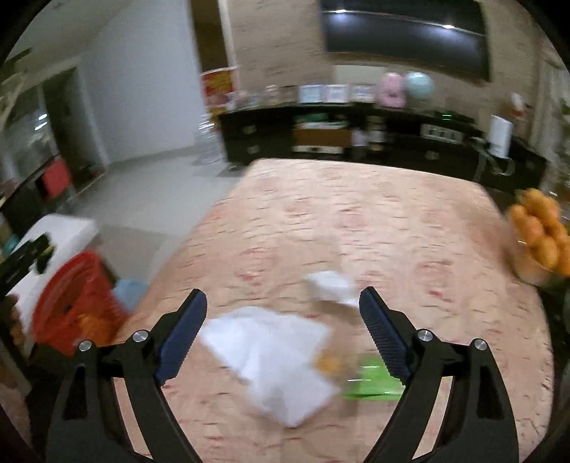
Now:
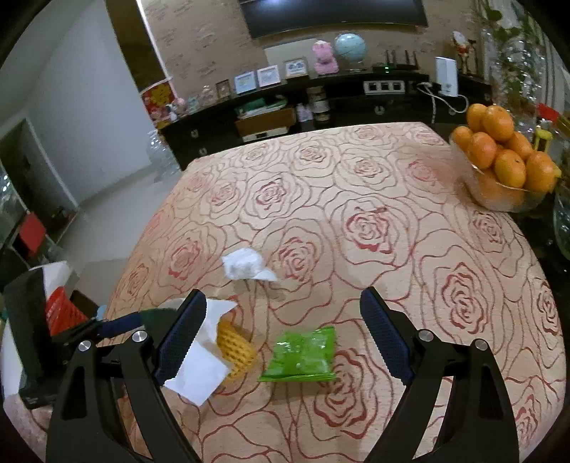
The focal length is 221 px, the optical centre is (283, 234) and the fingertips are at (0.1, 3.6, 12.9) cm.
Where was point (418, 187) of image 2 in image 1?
[472, 248]
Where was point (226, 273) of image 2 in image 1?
[320, 292]
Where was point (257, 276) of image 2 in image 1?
[348, 302]
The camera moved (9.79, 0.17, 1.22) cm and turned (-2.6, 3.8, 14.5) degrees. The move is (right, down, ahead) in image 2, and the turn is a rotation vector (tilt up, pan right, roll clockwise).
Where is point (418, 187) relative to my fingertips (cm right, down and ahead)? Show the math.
Same point in image 1: (472, 248)
Lens distortion: too large to triangulate
Depth by eye ~ 27.7 cm
Right of the camera ~ 20.0 cm
Down from the camera ~ -6.9 cm
From the fingertips = (right, down, depth) - fingertips = (20.0, -6.9, 27.7) - (0.1, 3.6, 12.9) = (19.9, -10.5, 14.8) cm
Between the fingers? no
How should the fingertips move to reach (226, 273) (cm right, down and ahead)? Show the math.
Same point in image 1: (320, 292)
Lens distortion: small
With the camera's turn undone = (320, 292) rotated by (2.6, -3.8, -14.5) degrees = (317, 272)
Disparity in x = 317 - 226 = 91 px
Pixels from centre = 317 - 283 = 34 px
Depth = (focal length * move right - pixels from centre * move ahead) / disparity = (221 * 9.79 - 34 * 1.22) / 91 = (2163.59 - 41.48) / 91 = 2122.11 / 91 = 23.3 cm
Right of the camera ~ -6.2 cm
Down from the camera ~ 4.3 cm
From the fingertips = (right, down, depth) - fingertips = (-6.2, 4.3, 23.3) - (0.1, 3.6, 12.9) = (-6.3, 0.7, 10.4) cm
Between the fingers? no
